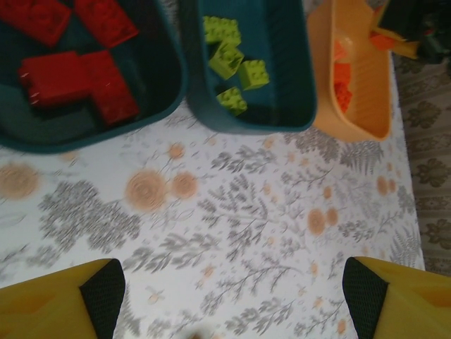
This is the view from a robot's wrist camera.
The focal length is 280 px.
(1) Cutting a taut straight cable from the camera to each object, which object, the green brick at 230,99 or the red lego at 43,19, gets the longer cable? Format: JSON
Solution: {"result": "the green brick"}
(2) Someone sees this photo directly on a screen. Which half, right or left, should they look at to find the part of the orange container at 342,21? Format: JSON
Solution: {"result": "right"}
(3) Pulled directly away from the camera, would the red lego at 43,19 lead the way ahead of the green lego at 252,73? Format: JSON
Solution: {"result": "no"}
